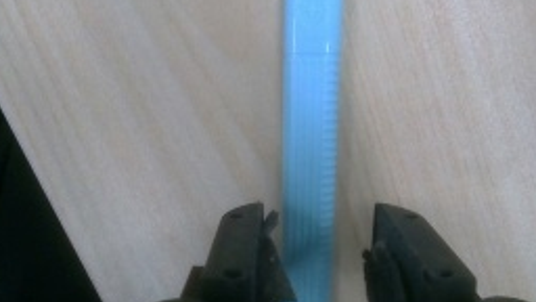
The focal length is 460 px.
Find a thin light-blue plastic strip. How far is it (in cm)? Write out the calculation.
Position in the image: (306, 233)
Opposite edges: (283, 173), (333, 174)
Span in pixels = √((333 - 283)² + (174 - 173)²) = 50 px
Real span ≈ 1.2 cm
Depth = focal length × real span / span in pixels = 460 × 1.2 / 50 = 11.0 cm
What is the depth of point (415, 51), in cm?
10.7
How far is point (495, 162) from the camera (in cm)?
11.3
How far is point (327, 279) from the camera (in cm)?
12.0
